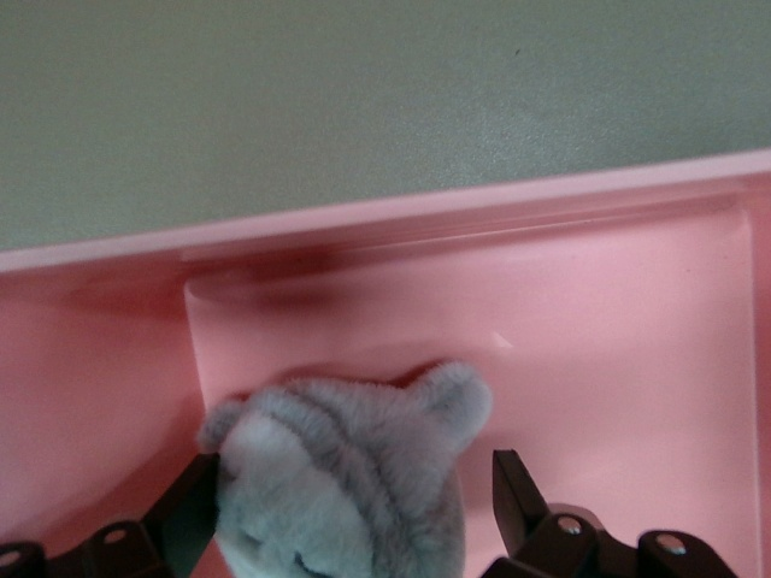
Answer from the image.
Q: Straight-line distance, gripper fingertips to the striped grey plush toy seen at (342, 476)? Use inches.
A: 0.6 inches
